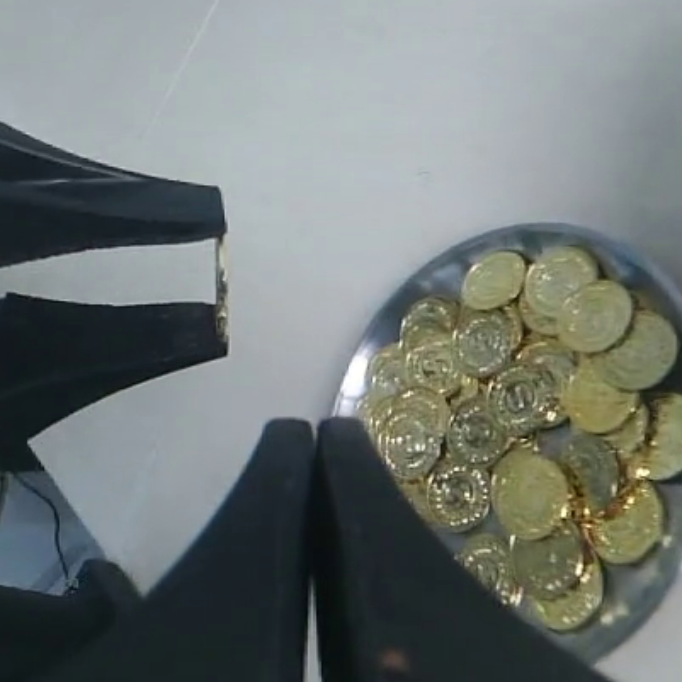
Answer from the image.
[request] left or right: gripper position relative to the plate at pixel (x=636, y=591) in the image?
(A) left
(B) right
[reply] (A) left
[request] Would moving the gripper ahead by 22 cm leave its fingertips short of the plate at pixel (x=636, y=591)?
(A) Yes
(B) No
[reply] (B) No
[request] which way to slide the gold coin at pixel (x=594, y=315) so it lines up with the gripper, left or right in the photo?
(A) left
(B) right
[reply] (A) left
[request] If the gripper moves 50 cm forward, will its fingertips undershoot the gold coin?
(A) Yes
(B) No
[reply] (B) No
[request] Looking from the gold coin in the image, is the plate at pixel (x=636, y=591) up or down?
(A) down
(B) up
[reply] (A) down
